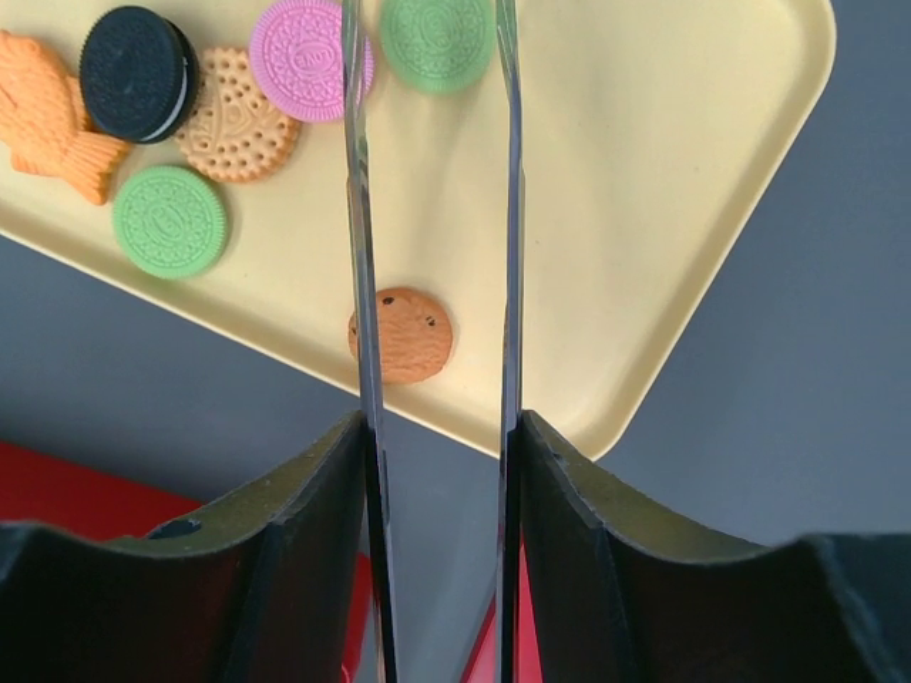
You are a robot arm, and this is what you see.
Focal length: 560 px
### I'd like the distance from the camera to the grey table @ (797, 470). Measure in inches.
10.3 inches

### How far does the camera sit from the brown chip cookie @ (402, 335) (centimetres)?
23.3 centimetres

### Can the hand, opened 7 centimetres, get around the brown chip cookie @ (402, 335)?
yes

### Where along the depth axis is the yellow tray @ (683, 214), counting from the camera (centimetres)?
23.1 centimetres

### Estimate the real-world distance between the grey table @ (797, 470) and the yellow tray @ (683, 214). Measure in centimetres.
13.6 centimetres

